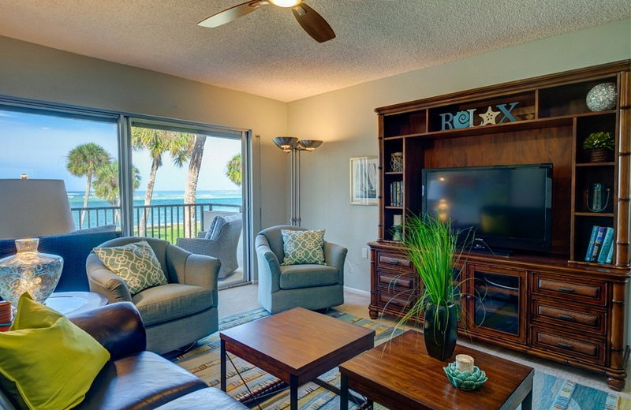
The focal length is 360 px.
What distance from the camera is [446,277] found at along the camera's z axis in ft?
5.50

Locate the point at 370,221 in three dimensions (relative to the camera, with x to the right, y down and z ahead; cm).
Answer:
(66, 20, 433)

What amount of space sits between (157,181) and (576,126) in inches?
157

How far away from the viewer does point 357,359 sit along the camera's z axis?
1793 millimetres

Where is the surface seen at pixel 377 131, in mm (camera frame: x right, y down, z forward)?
(708, -843, 4117)

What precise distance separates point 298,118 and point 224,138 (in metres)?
1.09

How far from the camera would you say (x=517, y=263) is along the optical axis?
8.93ft

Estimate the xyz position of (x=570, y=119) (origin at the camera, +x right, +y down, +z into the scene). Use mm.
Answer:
(1884, -632, 2658)

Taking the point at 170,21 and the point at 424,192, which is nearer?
the point at 170,21

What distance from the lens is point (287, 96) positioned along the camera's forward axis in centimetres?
493

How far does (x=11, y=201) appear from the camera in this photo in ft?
5.75

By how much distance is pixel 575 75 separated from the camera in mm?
2527

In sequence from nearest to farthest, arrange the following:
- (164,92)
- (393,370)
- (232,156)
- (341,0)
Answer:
(393,370) → (341,0) → (164,92) → (232,156)

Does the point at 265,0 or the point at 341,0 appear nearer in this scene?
the point at 265,0

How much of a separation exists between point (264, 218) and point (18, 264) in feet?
10.7

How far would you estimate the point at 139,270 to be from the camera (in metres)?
2.84

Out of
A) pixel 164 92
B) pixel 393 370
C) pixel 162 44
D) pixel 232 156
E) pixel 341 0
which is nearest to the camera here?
pixel 393 370

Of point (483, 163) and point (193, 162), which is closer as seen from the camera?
point (483, 163)

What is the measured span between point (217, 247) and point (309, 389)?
104 inches

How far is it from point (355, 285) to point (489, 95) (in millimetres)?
2628

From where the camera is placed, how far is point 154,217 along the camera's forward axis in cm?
418

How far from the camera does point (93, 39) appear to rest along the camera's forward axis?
3014 mm

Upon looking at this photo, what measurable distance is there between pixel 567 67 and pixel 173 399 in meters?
3.58
